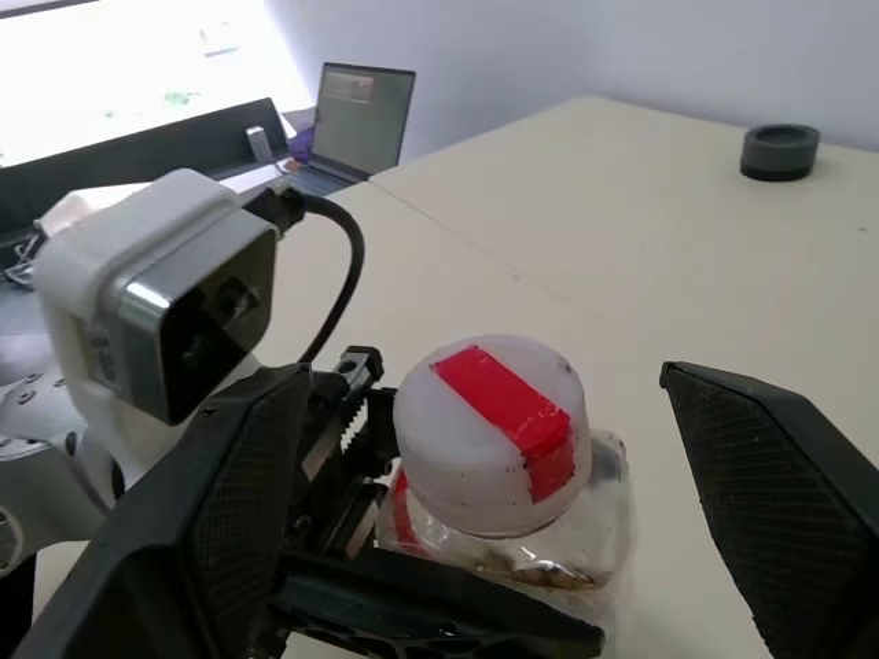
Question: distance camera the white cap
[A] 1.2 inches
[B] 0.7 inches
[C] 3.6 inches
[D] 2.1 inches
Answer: C

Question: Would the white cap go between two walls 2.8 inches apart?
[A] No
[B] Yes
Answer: B

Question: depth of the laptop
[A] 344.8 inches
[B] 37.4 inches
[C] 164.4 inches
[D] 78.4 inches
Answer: B

